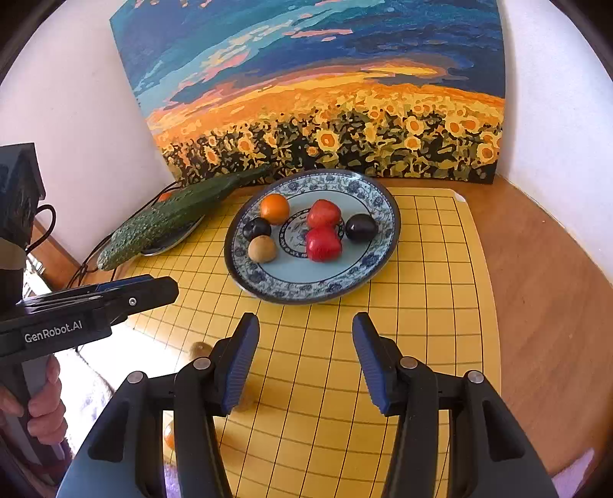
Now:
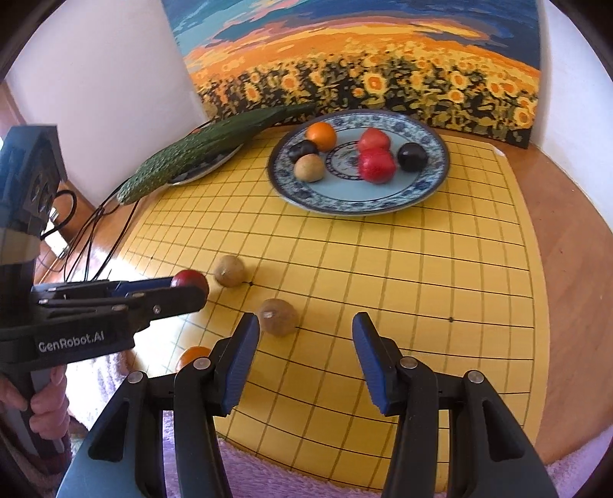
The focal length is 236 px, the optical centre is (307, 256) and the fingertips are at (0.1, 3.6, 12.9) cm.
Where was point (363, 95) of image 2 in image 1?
[317, 153]
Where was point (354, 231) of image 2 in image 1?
[303, 315]
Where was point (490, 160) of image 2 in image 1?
[449, 211]
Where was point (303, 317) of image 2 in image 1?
[262, 394]
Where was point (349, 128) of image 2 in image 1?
[304, 193]
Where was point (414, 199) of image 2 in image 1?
[360, 279]
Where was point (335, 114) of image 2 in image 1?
[290, 177]
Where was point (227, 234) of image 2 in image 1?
[195, 313]
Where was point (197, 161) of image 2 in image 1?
[164, 234]
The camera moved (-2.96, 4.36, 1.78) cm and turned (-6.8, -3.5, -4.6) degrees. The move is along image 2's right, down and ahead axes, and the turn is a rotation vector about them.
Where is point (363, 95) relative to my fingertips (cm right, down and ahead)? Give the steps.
Match in image 1: (317, 153)
Lens distortion: too large to triangulate
Depth by eye ≈ 23.6 cm
Right of the camera ≈ 6.9 cm
Down from the camera ≈ -20.0 cm
Offset = (right, down, depth) - fingertips = (6.9, -20.0, 23.6) - (0.1, 3.6, 12.9) = (6.8, -23.6, 10.7) cm
Would the fingertips close on that exact spot? no
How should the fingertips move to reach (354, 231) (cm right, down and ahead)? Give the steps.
Match in image 1: (303, 315)
Lens distortion: small
Corrected for the turn = (303, 315) rotated by (6.8, 3.5, 4.6) degrees = (314, 286)
Shift in y = 286 - 231 = 55 px
Pixels from centre = 286 - 256 = 30 px
Depth = (focal length · move down - pixels from centre · move ahead) / shift = (236 · 4.36 - 30 · 1.78) / 55 = (1028.96 - 53.4) / 55 = 975.56 / 55 = 17.7 cm
Right of the camera = (x - centre x) · depth / focal length = (354 - 307) · 17.7 / 236 = 3.5 cm
Down from the camera = (y - centre y) · depth / focal length = (231 - 256) · 17.7 / 236 = -1.9 cm
Offset = (right, down, depth) - fingertips = (3.5, -1.9, 17.7) - (0.1, 3.6, 12.9) = (3.4, -5.5, 4.8) cm
Would the fingertips close on that exact spot? no
